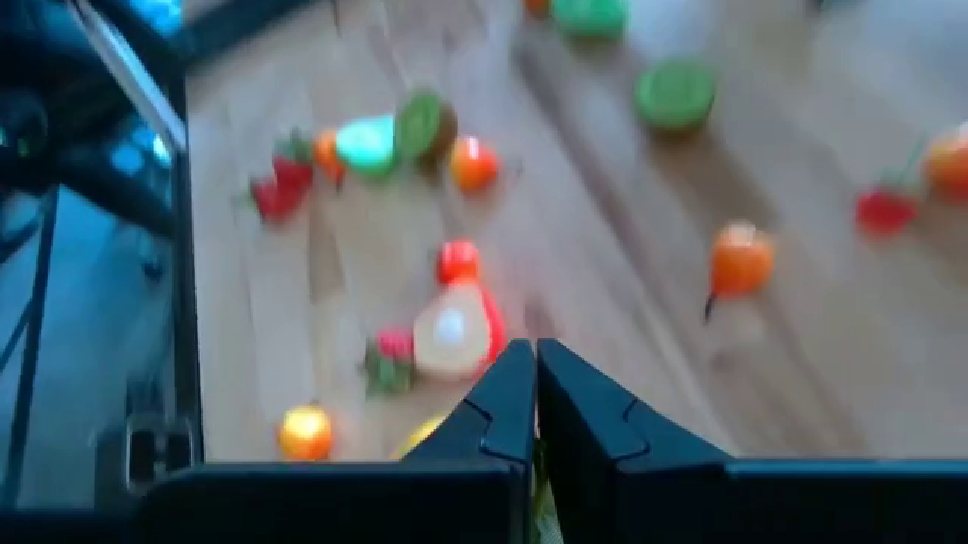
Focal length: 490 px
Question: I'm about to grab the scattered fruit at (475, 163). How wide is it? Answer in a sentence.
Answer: The true width of the scattered fruit at (475, 163) is 3.4 cm.

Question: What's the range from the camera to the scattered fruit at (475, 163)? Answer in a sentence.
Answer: The scattered fruit at (475, 163) appears at a camera distance of 33.5 cm.

